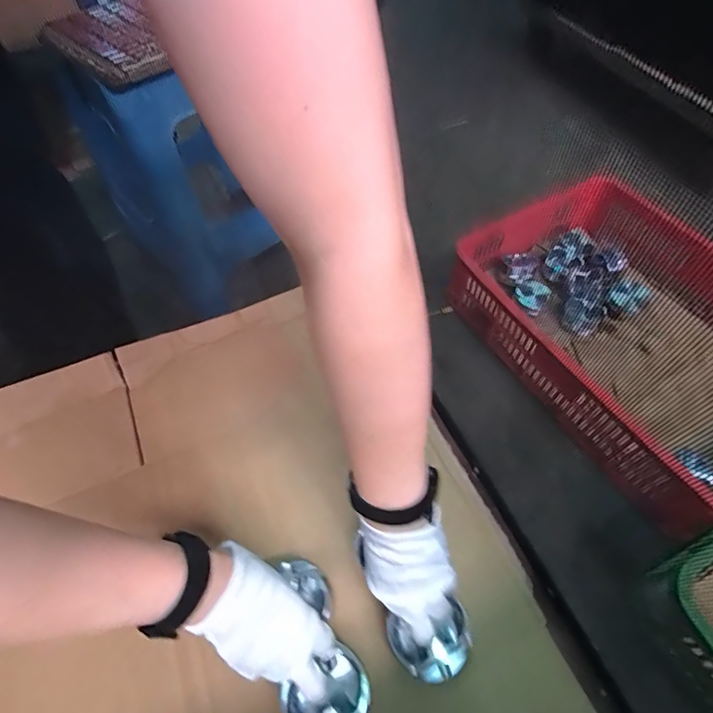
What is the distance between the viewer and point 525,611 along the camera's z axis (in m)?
0.446

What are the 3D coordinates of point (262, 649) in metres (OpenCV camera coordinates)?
(-0.074, 0.232, 0.341)

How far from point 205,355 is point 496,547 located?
45.4cm

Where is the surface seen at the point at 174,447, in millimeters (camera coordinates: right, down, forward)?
(-237, 118, 560)

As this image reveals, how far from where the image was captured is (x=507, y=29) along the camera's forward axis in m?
1.362

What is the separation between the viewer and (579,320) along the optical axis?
0.869 meters

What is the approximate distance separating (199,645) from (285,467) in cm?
19.7

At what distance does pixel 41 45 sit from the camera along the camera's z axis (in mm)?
666

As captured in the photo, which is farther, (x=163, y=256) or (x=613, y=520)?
(x=163, y=256)

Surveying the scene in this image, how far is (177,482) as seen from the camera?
1.754 feet

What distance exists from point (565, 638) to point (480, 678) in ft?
0.310

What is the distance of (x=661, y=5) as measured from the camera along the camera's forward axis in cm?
17.2

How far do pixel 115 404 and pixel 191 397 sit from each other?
0.109 metres

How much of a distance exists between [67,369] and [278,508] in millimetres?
349

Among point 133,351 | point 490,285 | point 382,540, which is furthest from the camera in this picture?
point 490,285

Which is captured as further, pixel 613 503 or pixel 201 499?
pixel 613 503

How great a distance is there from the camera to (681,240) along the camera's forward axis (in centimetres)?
84.8

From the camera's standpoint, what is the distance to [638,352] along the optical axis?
831 mm

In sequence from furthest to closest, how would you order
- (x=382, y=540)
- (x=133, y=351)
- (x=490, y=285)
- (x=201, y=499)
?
(x=490, y=285) → (x=133, y=351) → (x=201, y=499) → (x=382, y=540)

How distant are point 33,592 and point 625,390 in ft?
2.933

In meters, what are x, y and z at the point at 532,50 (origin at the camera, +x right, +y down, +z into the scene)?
(0.544, -0.946, 1.333)

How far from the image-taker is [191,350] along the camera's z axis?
62.5 centimetres
